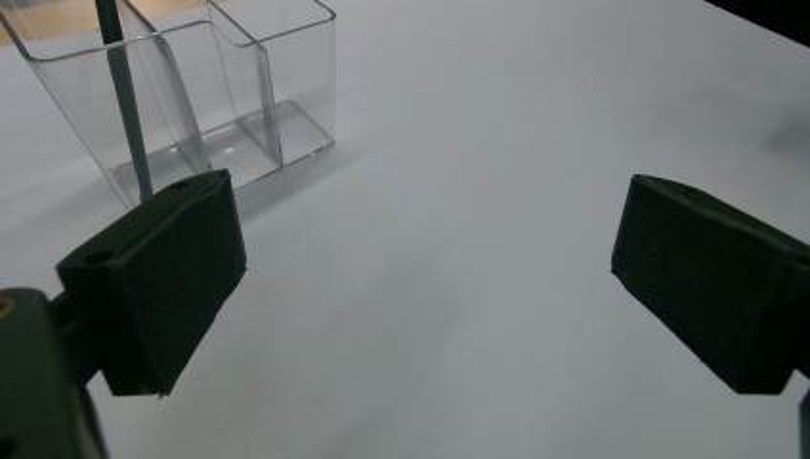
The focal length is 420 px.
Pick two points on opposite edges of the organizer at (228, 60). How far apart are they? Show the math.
True size: about 13.1 cm
Edge pixels: (58, 104), (333, 104)
Size in the image = 333 - 58 = 275 px
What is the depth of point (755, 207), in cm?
29.1
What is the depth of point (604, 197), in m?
0.276
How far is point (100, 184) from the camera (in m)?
0.236
